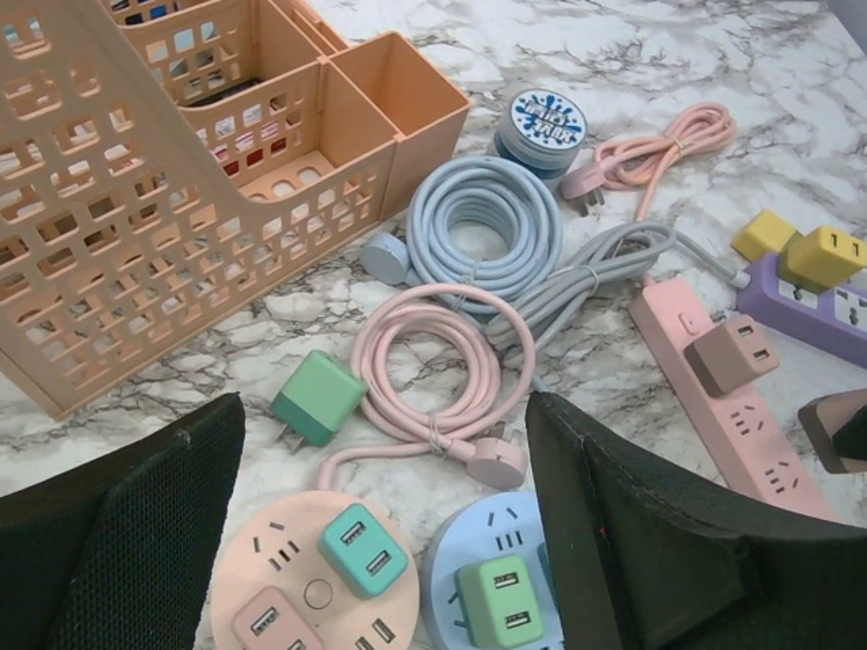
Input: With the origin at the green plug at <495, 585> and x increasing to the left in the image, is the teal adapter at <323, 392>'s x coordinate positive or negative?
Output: positive
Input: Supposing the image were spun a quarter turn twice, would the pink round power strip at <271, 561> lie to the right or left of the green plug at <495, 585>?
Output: right
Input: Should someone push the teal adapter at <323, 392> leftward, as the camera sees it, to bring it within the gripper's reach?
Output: no
